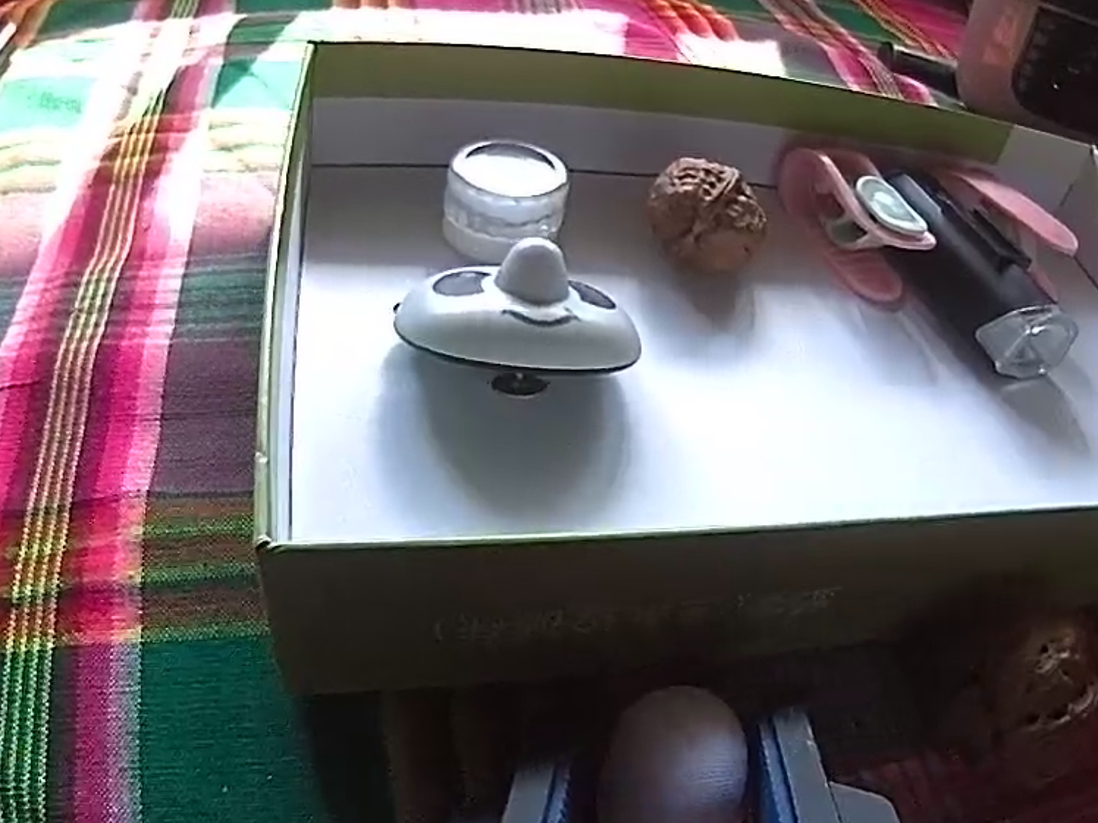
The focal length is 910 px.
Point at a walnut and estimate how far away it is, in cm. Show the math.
Location: (705, 209)
Edges: (662, 173), (749, 260)
Apparent span = sqrt((749 - 662)^2 + (260 - 173)^2) = 123 px
True span: about 2.8 cm
Distance from the camera = focal length * true span / apparent span = 910 * 2.8 / 123 = 20.7 cm
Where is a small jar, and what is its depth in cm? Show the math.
Location: (505, 189)
Edges: (442, 201), (567, 201)
Apparent span = 567 - 442 = 125 px
True span: about 2.7 cm
Distance from the camera = focal length * true span / apparent span = 910 * 2.7 / 125 = 19.7 cm
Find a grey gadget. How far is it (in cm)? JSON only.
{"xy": [515, 313], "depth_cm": 14.9}
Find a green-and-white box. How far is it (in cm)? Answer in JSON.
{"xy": [577, 621], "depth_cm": 11.9}
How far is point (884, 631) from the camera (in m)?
0.14
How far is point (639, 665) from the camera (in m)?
0.13
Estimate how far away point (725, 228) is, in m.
0.19
